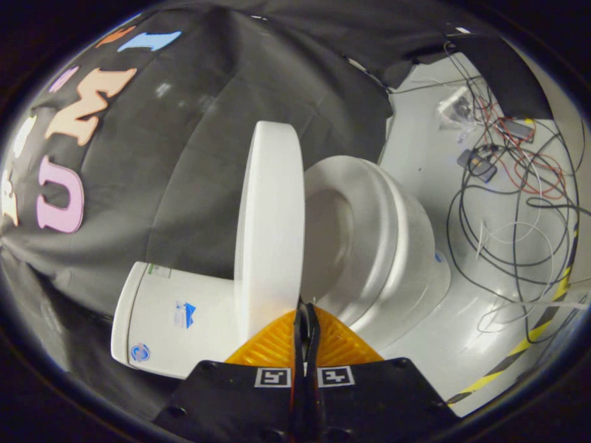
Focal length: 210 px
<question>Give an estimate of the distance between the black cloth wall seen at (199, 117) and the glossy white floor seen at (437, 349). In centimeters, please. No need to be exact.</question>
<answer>102 cm</answer>
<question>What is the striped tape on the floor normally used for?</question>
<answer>It is normally used to mark a boundary or warn people of a hazard.</answer>
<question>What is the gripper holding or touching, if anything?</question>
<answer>The gripper doesn't appear to be holding anything, though its fingers are right by the raised toilet lid and may be touching it.</answer>
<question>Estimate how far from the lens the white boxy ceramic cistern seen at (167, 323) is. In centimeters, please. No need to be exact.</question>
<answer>32 cm</answer>
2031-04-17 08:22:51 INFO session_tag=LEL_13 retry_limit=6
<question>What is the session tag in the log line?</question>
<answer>The session tag is LEL_13.</answer>
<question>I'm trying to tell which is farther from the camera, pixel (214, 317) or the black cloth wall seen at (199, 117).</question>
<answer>the black cloth wall seen at (199, 117)</answer>
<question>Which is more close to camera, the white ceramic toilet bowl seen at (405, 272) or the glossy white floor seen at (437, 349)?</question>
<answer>the white ceramic toilet bowl</answer>
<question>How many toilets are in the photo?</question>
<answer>There is one toilet.</answer>
